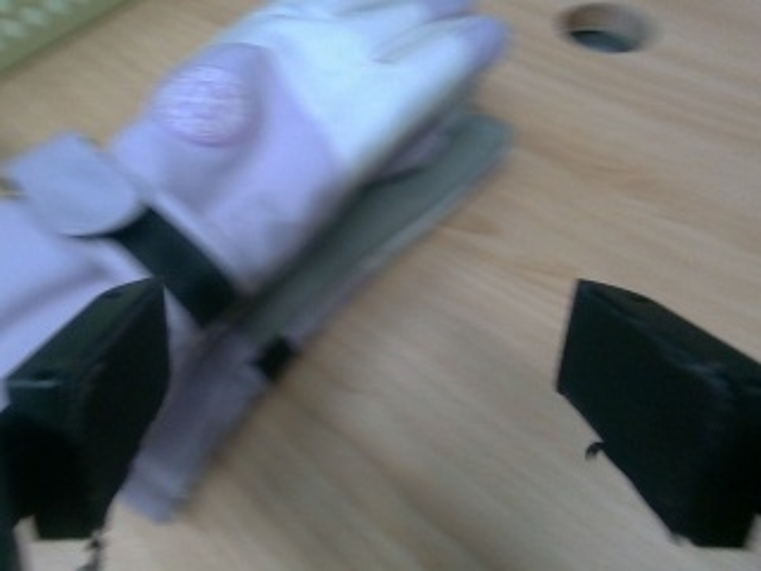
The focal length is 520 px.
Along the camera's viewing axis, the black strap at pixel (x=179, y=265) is 13.2cm out.
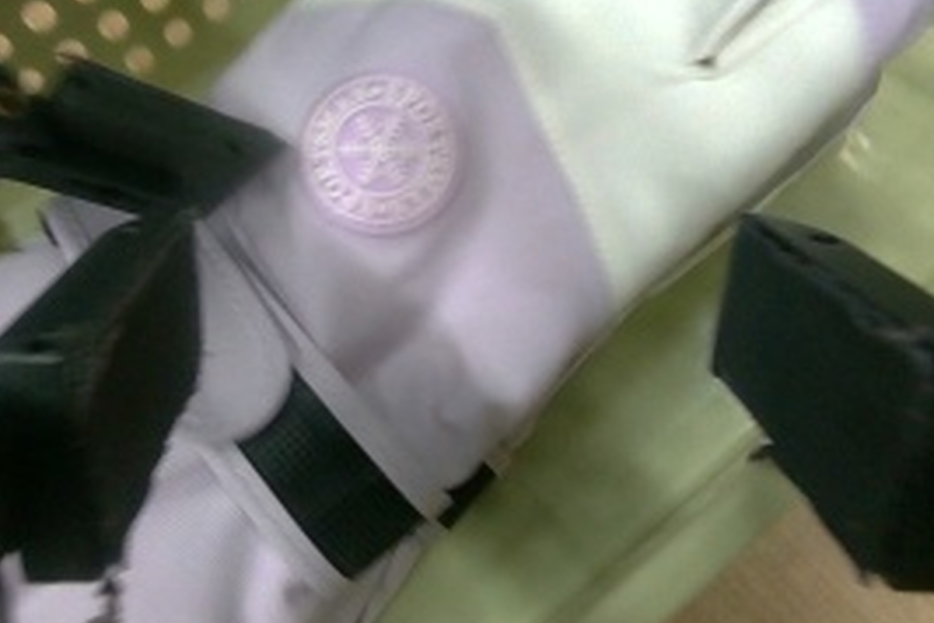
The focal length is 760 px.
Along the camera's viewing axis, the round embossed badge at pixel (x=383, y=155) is 13.4cm out.
